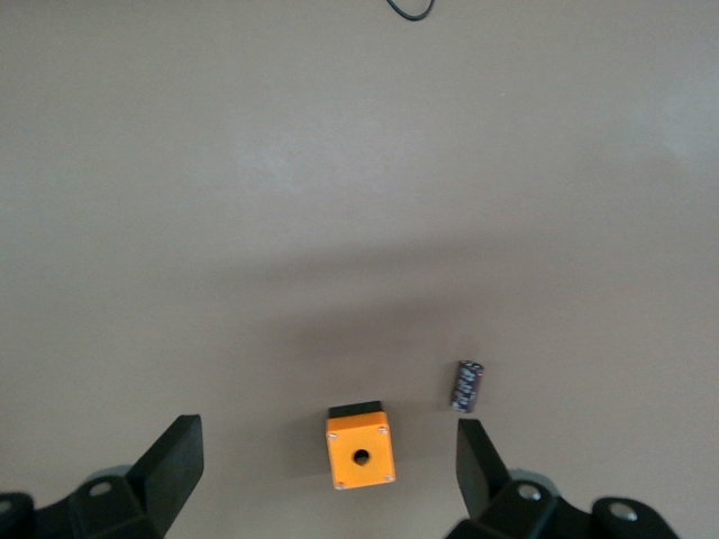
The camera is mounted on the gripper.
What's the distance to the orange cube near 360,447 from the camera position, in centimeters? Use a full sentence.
The orange cube near 360,447 lies at roughly 52.1 centimeters from the camera.
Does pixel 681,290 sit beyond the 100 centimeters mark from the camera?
no
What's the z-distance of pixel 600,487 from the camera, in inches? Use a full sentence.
Pixel 600,487 is at a depth of 24.6 inches.
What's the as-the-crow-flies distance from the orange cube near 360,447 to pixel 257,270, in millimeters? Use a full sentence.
In the real scene, the orange cube near 360,447 and pixel 257,270 are separated by 248 millimeters, point to point.
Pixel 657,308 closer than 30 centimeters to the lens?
no
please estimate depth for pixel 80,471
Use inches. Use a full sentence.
Pixel 80,471 is at a depth of 22.2 inches.
